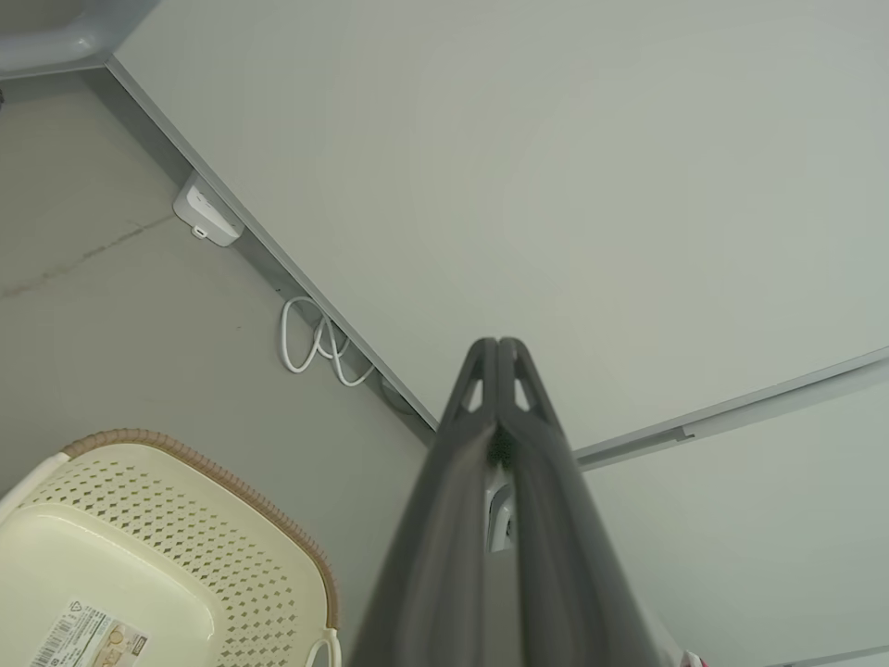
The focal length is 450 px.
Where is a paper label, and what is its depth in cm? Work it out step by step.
Position in the image: (92, 640)
Edges: (48, 633), (145, 633)
Span in pixels = 145 - 48 = 97 px
Physical span ≈ 7.7 cm
Depth = focal length * physical span / span in pixels = 450 * 7.7 / 97 = 35.7 cm
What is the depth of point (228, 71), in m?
0.559
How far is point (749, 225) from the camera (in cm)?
63.8
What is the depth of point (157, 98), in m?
0.581
